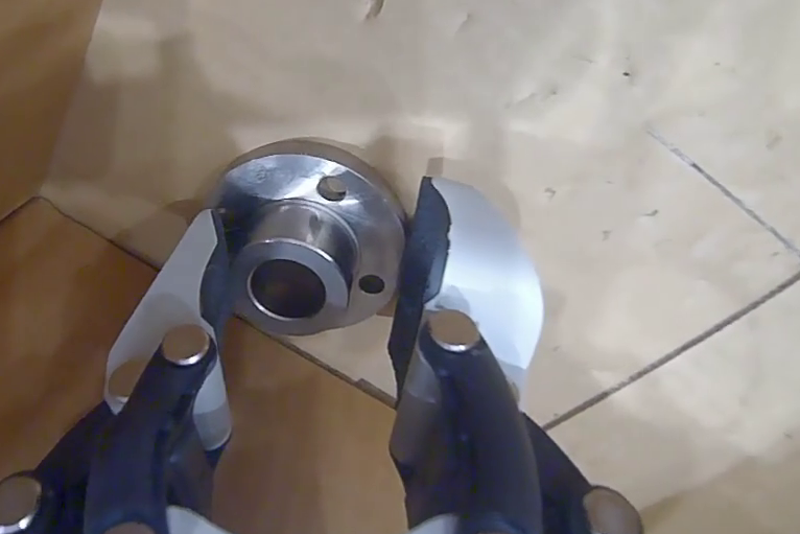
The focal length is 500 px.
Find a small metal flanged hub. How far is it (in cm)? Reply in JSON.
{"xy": [316, 232], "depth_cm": 11.5}
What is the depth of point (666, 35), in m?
0.10
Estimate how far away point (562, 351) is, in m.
0.14
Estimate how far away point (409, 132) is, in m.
0.12
